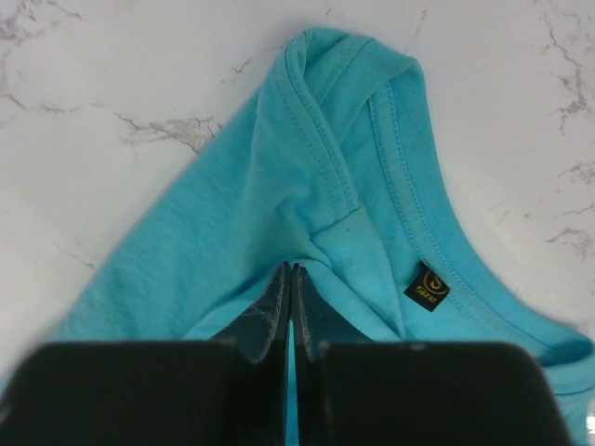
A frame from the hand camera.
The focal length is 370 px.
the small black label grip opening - 0.016 m
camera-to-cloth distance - 0.147 m
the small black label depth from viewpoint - 0.163 m
